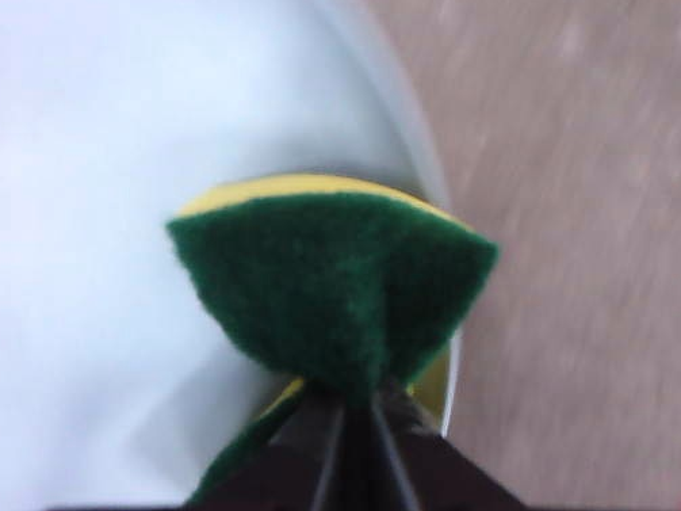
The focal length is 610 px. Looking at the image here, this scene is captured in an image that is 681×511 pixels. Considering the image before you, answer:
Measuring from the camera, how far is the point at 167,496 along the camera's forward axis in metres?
0.237

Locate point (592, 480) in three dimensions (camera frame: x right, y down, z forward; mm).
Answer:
(120, 107, 286)

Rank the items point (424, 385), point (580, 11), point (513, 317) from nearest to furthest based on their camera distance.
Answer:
point (424, 385) → point (513, 317) → point (580, 11)

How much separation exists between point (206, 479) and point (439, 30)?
262 mm

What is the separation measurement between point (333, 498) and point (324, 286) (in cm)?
4.8

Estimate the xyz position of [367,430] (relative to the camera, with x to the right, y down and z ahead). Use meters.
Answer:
(0.005, 0.032, 0.110)

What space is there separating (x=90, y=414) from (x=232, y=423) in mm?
54

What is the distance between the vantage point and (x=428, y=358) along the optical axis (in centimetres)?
14.6

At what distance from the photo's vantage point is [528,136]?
0.321 meters

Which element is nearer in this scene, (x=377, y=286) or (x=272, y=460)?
(x=272, y=460)

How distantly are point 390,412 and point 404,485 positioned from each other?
24 mm

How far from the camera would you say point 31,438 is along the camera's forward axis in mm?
229

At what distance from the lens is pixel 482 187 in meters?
0.307

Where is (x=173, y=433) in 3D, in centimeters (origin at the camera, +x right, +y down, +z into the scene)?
(-6.6, 7.0, 24.2)

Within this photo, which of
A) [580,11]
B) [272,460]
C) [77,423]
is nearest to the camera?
[272,460]

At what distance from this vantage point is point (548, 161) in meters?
0.321

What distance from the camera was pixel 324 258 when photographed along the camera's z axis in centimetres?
13.7

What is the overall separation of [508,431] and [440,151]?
5.48 inches

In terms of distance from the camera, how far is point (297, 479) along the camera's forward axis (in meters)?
0.086

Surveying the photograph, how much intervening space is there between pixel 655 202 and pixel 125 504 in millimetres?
302

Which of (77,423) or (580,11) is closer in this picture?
(77,423)

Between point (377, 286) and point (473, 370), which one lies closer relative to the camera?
point (377, 286)

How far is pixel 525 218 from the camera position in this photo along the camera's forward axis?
12.19 inches
